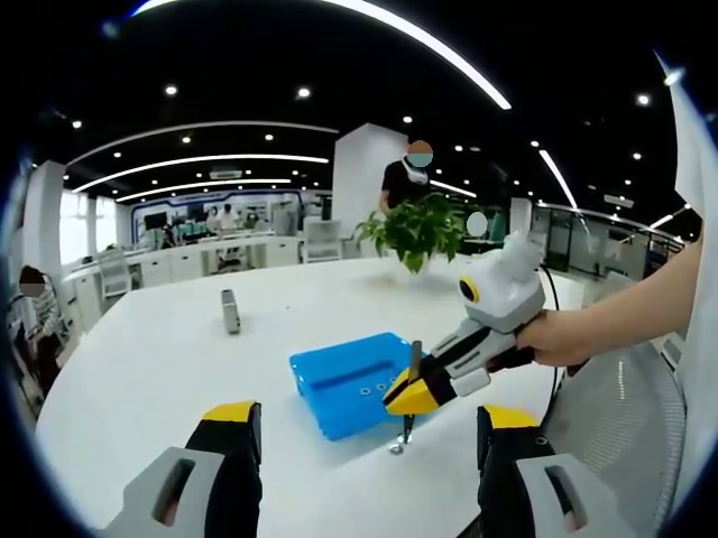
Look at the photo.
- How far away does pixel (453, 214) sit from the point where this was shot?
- Measured from the camera, pixel (453, 214) is 29.6 inches away.
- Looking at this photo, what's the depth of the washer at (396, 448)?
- The depth of the washer at (396, 448) is 8.4 inches.
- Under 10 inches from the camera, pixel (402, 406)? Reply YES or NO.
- YES.
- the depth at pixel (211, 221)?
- Measured from the camera, pixel (211, 221) is 164.4 inches away.
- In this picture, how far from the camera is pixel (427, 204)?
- The range from the camera to pixel (427, 204) is 29.6 inches.
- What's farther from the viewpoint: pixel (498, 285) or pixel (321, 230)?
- Looking at pixel (498, 285) and pixel (321, 230), the one further back is pixel (321, 230).
